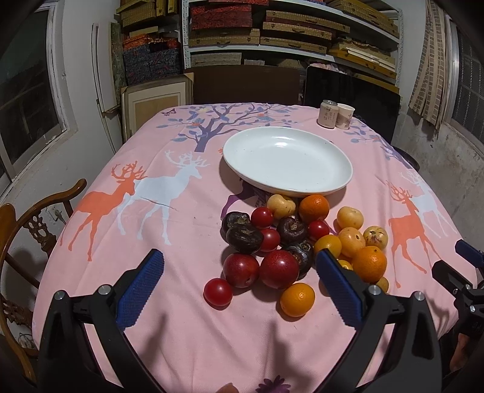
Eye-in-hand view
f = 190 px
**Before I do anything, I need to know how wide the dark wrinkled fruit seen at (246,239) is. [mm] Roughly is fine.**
Somewhere near 38 millimetres.

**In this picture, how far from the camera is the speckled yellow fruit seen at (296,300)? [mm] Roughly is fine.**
Looks like 153 millimetres.

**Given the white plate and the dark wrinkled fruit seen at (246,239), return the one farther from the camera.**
The white plate is deeper.

